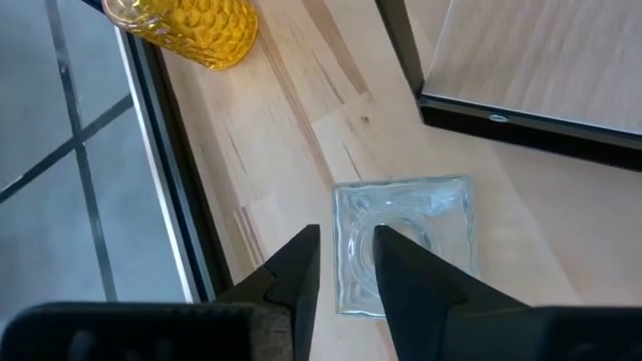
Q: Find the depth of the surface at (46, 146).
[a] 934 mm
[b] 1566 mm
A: [b] 1566 mm
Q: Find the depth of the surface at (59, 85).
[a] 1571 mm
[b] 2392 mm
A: [a] 1571 mm
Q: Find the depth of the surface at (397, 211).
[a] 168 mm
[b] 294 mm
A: [a] 168 mm
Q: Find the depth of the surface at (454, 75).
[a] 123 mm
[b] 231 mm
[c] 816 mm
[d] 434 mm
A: [a] 123 mm
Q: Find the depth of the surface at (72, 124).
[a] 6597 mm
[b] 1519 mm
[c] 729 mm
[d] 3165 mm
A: [b] 1519 mm
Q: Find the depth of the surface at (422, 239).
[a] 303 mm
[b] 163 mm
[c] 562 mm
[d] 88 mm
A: [b] 163 mm
